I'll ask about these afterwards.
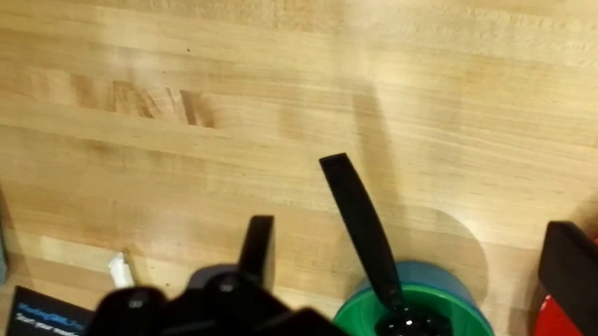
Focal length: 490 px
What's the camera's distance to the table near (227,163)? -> 386 mm
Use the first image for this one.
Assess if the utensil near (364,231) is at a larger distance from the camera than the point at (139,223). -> No
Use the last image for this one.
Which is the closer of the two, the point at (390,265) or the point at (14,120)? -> The point at (390,265)
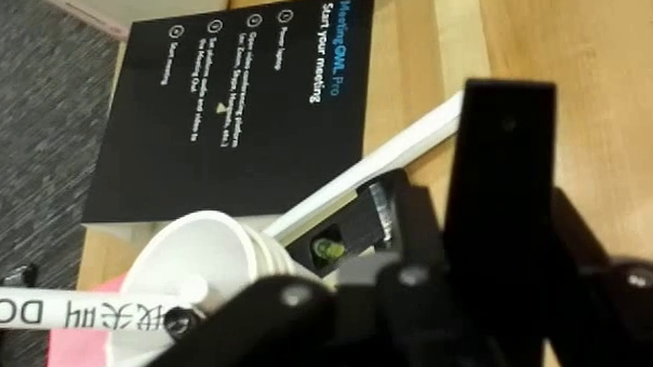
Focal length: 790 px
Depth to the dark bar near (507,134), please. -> 147 mm
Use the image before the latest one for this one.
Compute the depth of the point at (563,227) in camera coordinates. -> 146 mm
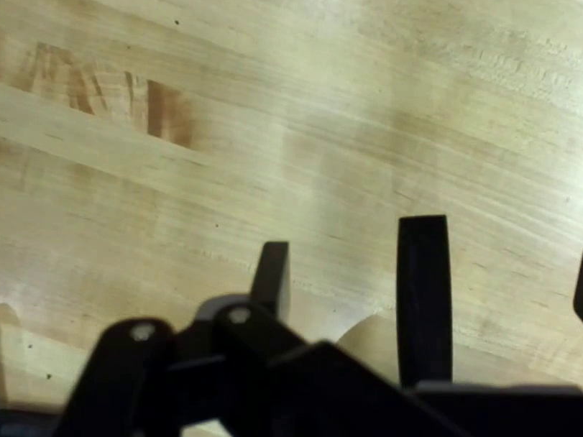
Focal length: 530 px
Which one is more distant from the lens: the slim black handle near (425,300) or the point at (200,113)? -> The point at (200,113)
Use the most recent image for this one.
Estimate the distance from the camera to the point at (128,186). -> 281 mm
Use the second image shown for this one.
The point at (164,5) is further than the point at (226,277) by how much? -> 223 mm
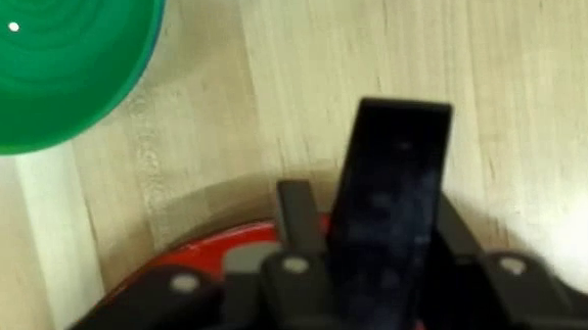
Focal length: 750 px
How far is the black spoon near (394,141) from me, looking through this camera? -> 152 mm
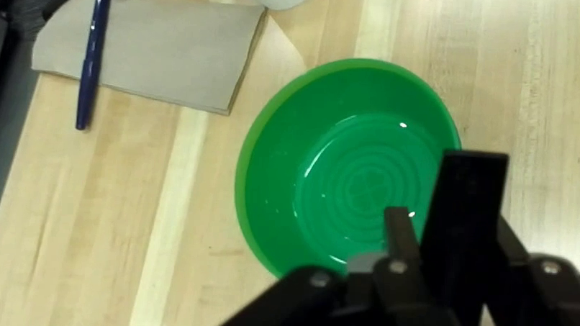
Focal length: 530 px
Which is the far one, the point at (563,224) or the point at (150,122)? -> The point at (150,122)
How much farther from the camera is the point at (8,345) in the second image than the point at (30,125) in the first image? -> 2378 mm
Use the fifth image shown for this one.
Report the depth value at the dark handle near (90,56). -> 463 mm
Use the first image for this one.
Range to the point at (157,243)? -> 432 mm
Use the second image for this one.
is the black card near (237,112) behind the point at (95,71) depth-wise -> No
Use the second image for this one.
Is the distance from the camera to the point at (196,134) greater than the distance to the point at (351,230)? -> Yes
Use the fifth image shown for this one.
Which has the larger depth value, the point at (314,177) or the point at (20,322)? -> The point at (20,322)
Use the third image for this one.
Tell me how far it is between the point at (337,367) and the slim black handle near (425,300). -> 109 mm
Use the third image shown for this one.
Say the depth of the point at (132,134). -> 273 mm
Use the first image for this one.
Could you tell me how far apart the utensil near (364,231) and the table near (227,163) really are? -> 142 mm
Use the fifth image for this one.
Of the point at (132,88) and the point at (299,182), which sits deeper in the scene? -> The point at (132,88)
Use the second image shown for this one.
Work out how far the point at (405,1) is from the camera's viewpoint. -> 466 mm
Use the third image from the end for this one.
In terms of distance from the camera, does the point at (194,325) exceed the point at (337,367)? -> Yes
